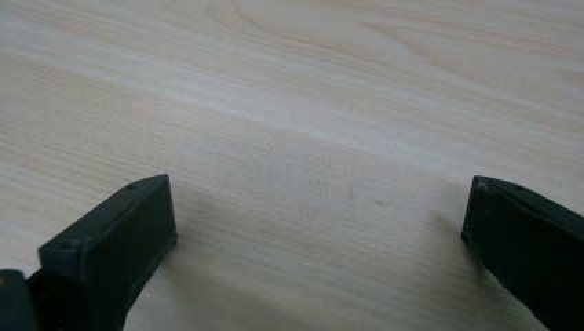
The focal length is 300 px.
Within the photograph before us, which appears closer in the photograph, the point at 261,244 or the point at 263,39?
the point at 261,244

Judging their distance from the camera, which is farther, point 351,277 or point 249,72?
point 249,72

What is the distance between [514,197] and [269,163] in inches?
2.87

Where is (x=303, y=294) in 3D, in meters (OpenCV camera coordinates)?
(0.004, 0.039, 0.090)

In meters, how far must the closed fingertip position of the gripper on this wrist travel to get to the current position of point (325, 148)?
0.01

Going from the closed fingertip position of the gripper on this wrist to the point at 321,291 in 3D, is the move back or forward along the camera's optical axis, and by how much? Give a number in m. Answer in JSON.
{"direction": "back", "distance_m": 0.022}

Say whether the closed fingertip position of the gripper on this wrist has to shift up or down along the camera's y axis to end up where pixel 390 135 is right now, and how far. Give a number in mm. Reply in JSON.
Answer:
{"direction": "up", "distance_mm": 18}

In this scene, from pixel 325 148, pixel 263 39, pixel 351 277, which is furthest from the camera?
pixel 263 39

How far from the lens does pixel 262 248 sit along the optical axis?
0.10 metres

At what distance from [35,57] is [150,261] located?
125 millimetres

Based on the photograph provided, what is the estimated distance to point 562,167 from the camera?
110 mm

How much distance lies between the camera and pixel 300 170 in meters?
0.11

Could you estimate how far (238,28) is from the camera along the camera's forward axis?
0.14 meters

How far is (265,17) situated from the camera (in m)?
0.15

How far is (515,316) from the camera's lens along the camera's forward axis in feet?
0.29

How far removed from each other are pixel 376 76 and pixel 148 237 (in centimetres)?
10.7

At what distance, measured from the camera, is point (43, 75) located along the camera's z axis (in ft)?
0.42

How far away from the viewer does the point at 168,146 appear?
4.44 inches

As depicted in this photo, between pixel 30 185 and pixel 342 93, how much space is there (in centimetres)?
12.1

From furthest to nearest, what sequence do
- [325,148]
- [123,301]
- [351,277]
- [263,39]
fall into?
1. [263,39]
2. [325,148]
3. [351,277]
4. [123,301]

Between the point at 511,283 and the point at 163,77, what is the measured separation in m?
0.14

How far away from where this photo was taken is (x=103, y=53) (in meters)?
0.14

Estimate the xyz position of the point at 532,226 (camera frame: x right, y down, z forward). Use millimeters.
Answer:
(52, 13, 65)

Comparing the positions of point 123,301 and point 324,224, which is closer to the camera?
point 123,301

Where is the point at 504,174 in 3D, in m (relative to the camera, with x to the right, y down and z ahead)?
(0.078, 0.003, 0.109)

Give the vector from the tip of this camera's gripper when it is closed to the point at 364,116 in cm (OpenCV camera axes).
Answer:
(2.0, -2.6, 0.7)
